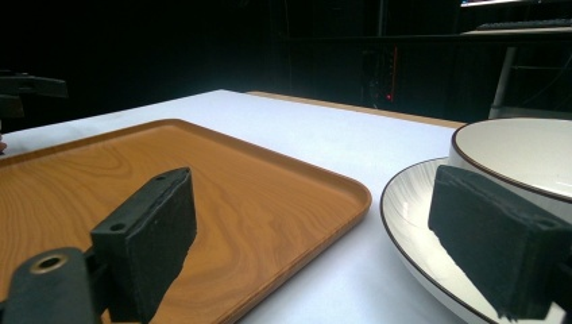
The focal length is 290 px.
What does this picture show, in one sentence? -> It shows a robot gripper's view of a white table with a wood-grain tray on the left and a white bowl and plate on the right.
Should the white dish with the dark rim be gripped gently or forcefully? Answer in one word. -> Gently
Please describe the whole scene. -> A brown wood-grain tray lies on a white tabletop, and to its right a white bowl with a dark rim sits on a matching plate. Two dark gripper fingers reach in from the lower part of the view. The background is mostly dark.
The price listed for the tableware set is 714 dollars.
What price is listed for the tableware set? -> 714 dollars
In terms of depth, which comes first from the camera: pixel (420, 253) or pixel (221, 199)? -> Pretty sure it's pixel (420, 253).
Need depth of the tray @ (283, 203) from the camera. Use centimeters. -> About 24.4 cm from the camera.
Estimate the camera's range to pixel (460, 124). Use centimeters. -> Approximately 46.5 cm.
